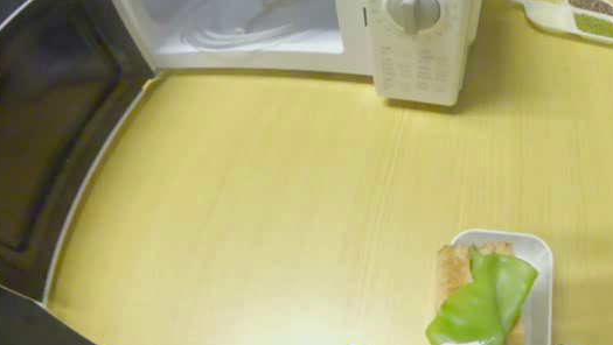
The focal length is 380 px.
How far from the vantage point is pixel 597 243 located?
0.225m

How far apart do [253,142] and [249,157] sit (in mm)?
21

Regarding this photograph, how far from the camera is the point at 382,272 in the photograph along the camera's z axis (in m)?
0.269

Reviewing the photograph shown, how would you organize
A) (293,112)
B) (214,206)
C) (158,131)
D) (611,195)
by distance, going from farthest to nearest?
(158,131) > (293,112) > (214,206) > (611,195)

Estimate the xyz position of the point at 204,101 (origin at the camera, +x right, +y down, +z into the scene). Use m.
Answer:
(-0.133, -0.097, 0.451)

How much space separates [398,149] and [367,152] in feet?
0.094

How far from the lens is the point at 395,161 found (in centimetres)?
32.5

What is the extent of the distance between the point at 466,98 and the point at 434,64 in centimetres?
7.7

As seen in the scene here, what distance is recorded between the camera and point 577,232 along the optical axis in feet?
0.777

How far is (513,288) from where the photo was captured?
0.122m

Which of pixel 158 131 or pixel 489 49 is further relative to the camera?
pixel 158 131

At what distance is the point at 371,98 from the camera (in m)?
0.381

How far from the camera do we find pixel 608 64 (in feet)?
1.101

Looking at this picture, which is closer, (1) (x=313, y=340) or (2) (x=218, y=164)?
(1) (x=313, y=340)

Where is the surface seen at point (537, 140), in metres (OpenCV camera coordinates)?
(0.209, -0.038, 0.298)

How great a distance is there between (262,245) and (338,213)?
0.072 m

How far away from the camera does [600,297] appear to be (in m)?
0.200

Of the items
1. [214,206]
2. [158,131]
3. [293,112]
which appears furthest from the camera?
[158,131]

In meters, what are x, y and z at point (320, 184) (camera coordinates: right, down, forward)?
(0.012, 0.012, 0.332)

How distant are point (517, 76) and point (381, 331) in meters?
0.328

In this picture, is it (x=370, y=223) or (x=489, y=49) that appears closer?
(x=370, y=223)

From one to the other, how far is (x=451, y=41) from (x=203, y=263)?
11.62 inches

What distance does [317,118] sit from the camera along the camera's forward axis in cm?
38.2
